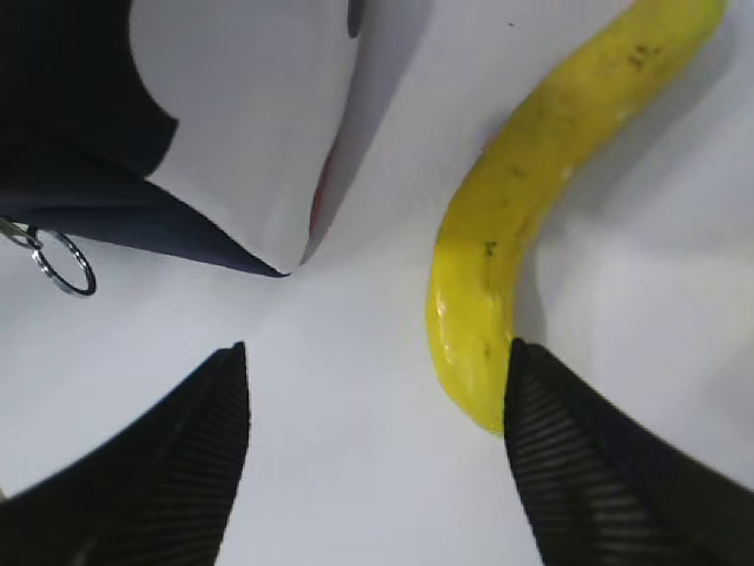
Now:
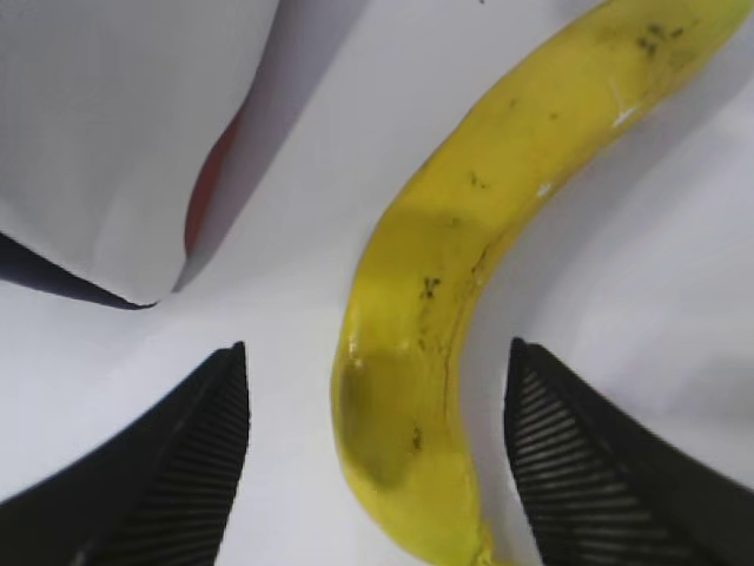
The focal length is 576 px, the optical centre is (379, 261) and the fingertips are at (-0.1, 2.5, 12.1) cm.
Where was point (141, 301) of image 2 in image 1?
[284, 271]
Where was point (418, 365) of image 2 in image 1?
[485, 301]
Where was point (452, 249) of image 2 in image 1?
[504, 220]
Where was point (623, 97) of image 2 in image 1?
[620, 102]
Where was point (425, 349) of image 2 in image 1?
[490, 290]
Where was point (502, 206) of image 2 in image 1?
[537, 188]
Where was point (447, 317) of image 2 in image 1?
[503, 268]
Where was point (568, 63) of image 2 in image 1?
[579, 80]
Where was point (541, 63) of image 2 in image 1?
[560, 81]
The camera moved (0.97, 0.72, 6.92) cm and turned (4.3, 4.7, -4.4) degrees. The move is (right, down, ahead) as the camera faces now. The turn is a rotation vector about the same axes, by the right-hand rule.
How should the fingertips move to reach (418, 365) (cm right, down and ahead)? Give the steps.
In image 1: (485, 301)
Lens distortion: small
Corrected for the turn = (485, 301) rotated by (-4.3, -4.7, 4.4) degrees = (432, 350)
Parallax in y = 350 - 365 = -15 px
Pixels from centre = 350 - 261 = 89 px
Depth = (focal length * move down - pixels from centre * move ahead) / parallax = (576 * 0.72 - 89 * 6.92) / (-15) = (414.72 - 615.88) / (-15) = -201.16 / (-15) = 13.4 cm
Right of the camera = (x - centre x) * depth / focal length = (418 - 379) * 13.4 / 576 = 0.9 cm
Down from the camera = (y - centre y) * depth / focal length = (365 - 261) * 13.4 / 576 = 2.4 cm
Offset = (right, down, depth) - fingertips = (0.9, 2.4, 13.4) - (-0.1, 2.5, 12.1) = (1.0, -0.1, 1.3) cm
If I closed now, would that point be between the fingertips? maybe
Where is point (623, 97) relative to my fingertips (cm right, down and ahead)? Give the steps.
In image 1: (620, 102)
Lens distortion: small
Corrected for the turn = (620, 102) rotated by (-4.3, -4.7, 4.4) degrees = (572, 168)
Parallax in y = 168 - 97 = 71 px
Pixels from centre = 168 - 261 = -93 px
Depth = (focal length * move down - pixels from centre * move ahead) / parallax = (576 * 0.72 - (-93) * 6.92) / 71 = (414.72 - (-643.56)) / 71 = 1058.28 / 71 = 14.9 cm
Right of the camera = (x - centre x) * depth / focal length = (623 - 379) * 14.9 / 576 = 6.3 cm
Down from the camera = (y - centre y) * depth / focal length = (97 - 261) * 14.9 / 576 = -4.2 cm
Offset = (right, down, depth) - fingertips = (6.3, -4.2, 14.9) - (-0.1, 2.5, 12.1) = (6.4, -6.7, 2.8) cm
If I closed now, would that point be between the fingertips? no
